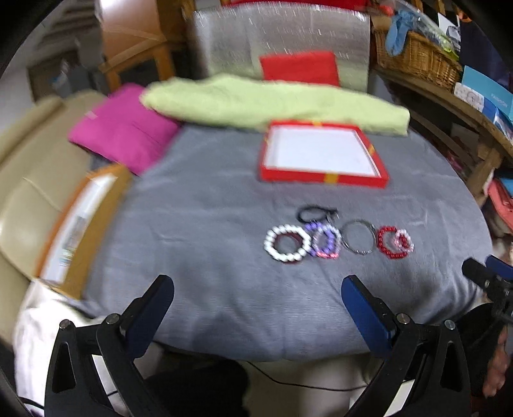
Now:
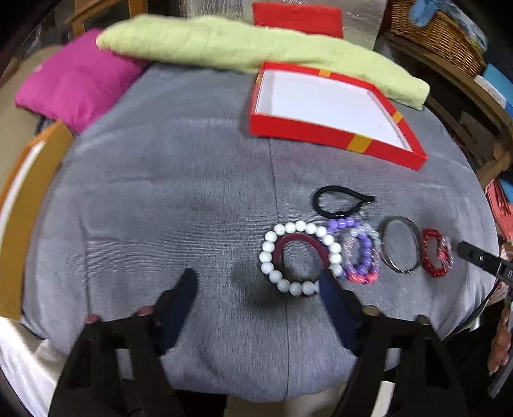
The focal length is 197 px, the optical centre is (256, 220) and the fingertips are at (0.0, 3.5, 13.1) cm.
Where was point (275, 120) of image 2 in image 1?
[276, 171]
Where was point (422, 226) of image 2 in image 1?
[380, 224]
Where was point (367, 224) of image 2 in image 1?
[330, 225]
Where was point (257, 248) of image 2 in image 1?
[263, 239]
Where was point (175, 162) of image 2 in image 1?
[216, 198]
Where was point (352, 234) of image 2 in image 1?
[319, 231]
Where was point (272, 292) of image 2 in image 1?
[271, 260]
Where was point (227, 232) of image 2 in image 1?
[248, 233]
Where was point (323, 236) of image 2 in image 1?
[301, 232]
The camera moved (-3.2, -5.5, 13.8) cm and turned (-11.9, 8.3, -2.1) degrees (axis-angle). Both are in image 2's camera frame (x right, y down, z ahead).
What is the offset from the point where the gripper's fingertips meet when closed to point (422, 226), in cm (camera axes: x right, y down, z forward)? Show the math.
Match in image 1: (380, 224)
Lens distortion: too large to triangulate
Depth by eye ≈ 17.9 cm
Right of the camera ≈ 20.6 cm
Down from the camera ≈ 0.7 cm
From the fingertips = (right, down, depth) - fingertips = (20.6, 0.7, 17.9) - (0.0, 3.5, 13.1) = (20.6, -2.8, 4.8) cm
Would closing now pinch that exact spot? no
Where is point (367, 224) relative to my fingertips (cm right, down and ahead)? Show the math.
Match in image 1: (330, 225)
Lens distortion: too large to triangulate
Depth by eye ≈ 16.6 cm
Right of the camera ≈ 10.6 cm
Down from the camera ≈ 0.4 cm
From the fingertips = (right, down, depth) - fingertips = (10.6, 0.4, 16.6) - (0.0, 3.5, 13.1) = (10.6, -3.1, 3.5) cm
Would closing now pinch that exact spot? no
